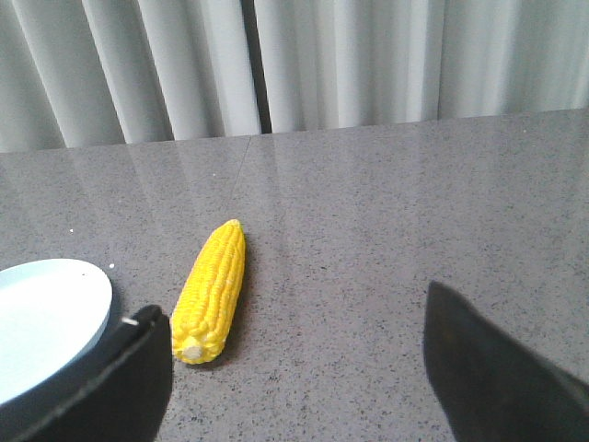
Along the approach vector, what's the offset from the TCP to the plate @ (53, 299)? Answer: The approach-axis offset between the TCP and the plate is 29.1 cm.
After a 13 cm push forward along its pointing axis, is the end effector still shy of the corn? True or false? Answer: true
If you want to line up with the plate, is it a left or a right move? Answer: From the hand's current position, the plate is to the left.
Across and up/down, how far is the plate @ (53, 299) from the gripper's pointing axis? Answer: To center the plate @ (53, 299) on the tool axis, the gripper moves 23.9 cm to the left and 17.0 cm down.
